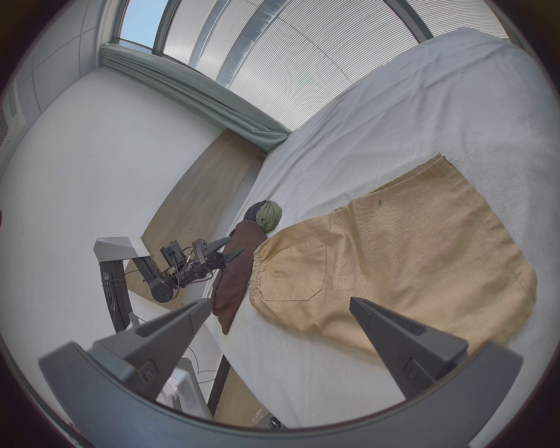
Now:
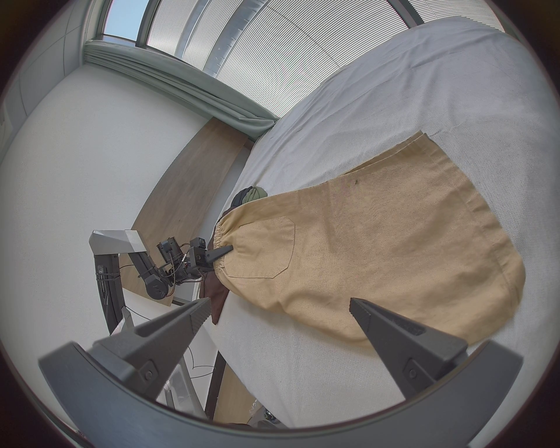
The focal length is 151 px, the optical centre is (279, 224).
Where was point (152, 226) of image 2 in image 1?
[164, 233]
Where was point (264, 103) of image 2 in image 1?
[277, 117]
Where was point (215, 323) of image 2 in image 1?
[225, 333]
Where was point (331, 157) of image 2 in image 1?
[347, 178]
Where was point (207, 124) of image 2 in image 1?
[221, 135]
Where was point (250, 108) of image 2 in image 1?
[264, 121]
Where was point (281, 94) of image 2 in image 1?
[293, 108]
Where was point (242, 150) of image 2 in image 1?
[254, 162]
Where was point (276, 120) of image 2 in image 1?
[289, 133]
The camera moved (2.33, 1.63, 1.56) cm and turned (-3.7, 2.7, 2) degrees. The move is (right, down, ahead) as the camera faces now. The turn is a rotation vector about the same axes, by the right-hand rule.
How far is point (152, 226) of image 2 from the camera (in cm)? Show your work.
Match in image 1: (164, 233)
Lens distortion: too large to triangulate
Estimated depth ≈ 74.9 cm
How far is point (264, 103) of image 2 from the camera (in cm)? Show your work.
Match in image 1: (277, 117)
Lens distortion: too large to triangulate
Estimated depth ≈ 104.9 cm
